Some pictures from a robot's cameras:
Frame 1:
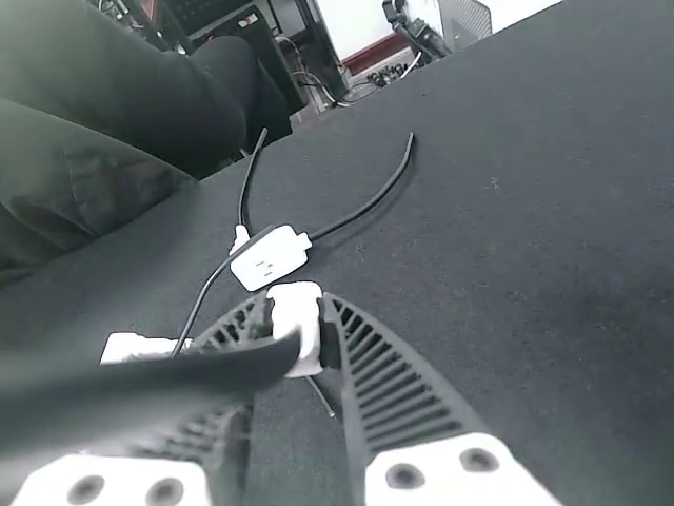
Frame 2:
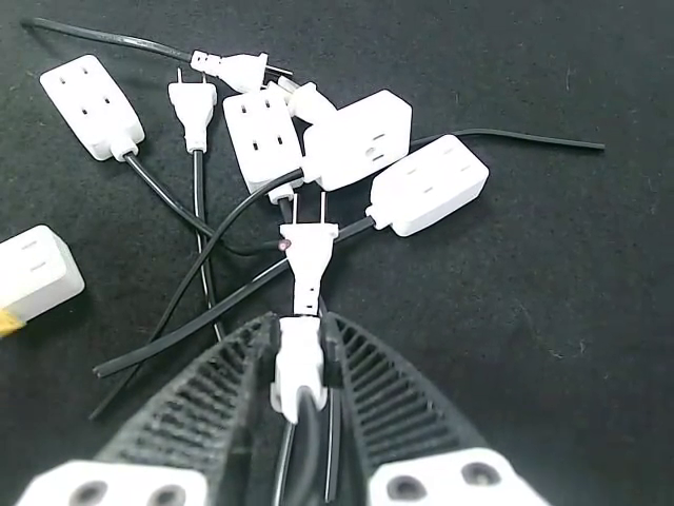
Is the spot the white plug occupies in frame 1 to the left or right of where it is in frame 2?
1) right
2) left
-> 2)
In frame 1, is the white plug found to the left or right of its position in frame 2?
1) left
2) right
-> 1)
